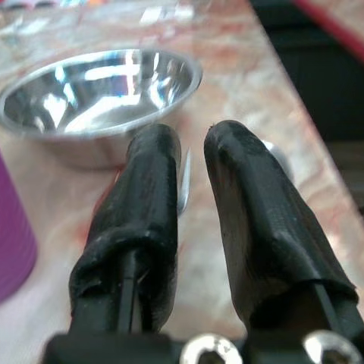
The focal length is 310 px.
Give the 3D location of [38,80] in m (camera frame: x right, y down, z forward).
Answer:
(-0.115, -0.082, 0.241)

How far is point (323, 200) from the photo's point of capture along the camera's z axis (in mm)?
177

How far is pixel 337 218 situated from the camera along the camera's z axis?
0.168 metres

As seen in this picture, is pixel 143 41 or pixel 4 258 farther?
pixel 143 41

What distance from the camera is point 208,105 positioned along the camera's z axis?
0.870 feet

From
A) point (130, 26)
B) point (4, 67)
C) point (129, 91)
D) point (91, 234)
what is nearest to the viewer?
point (91, 234)

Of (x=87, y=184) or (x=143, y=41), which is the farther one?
(x=143, y=41)

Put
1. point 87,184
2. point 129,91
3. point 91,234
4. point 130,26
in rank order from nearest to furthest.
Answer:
point 91,234 → point 87,184 → point 129,91 → point 130,26

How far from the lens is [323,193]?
0.180 meters

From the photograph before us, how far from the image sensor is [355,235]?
15.8 cm

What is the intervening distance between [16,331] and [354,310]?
135mm

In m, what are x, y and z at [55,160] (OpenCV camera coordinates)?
(-0.095, -0.016, 0.224)

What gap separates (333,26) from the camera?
405mm

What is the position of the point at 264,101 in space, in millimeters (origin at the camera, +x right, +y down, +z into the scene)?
(72, -71, 263)

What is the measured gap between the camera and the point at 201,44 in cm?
40.4

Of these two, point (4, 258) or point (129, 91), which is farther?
point (129, 91)

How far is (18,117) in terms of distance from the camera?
217 millimetres

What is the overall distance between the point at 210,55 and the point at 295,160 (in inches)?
8.57

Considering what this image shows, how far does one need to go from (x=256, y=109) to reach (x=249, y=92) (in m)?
0.034

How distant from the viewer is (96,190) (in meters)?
0.198

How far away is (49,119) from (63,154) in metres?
0.069

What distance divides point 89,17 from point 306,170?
2.073ft

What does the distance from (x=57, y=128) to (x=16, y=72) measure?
231 mm
